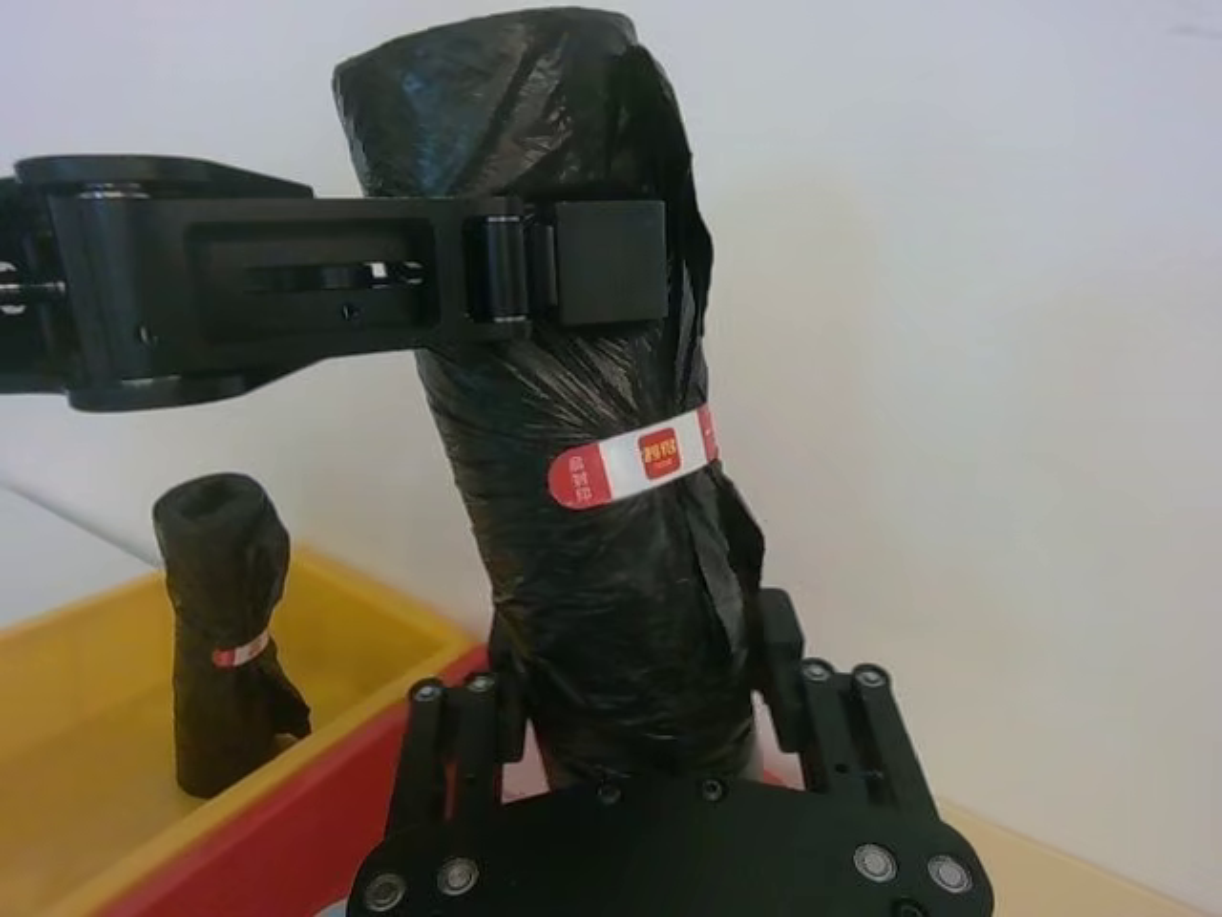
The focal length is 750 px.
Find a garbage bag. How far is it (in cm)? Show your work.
Pixel: (621, 600)
Opposite edges: (446, 443), (703, 363)
Size in the image = √((703 - 446)² + (443 - 363)²) = 269 px
Physical size ≈ 4.8 cm
Distance = focal length · physical size / size in the image = 750 · 4.8 / 269 = 13.4 cm
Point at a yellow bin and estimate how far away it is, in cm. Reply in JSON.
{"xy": [96, 812], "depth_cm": 35.6}
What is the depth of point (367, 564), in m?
0.464
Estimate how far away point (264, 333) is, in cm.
8.6
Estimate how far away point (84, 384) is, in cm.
7.9
